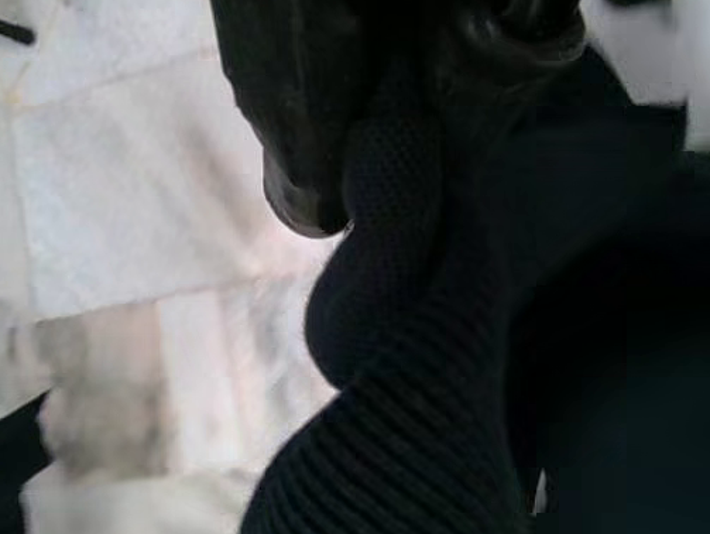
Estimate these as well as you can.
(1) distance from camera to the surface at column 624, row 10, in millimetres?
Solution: Roughly 629 mm from the viewpoint.
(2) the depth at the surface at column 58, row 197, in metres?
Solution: Looks like 0.850 m.
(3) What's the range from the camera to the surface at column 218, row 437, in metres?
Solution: It's about 0.880 m away.
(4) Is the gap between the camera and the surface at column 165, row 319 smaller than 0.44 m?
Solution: no
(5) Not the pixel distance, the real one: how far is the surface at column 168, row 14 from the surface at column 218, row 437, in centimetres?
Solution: Just about 61.5 cm.
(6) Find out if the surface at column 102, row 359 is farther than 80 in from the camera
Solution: no
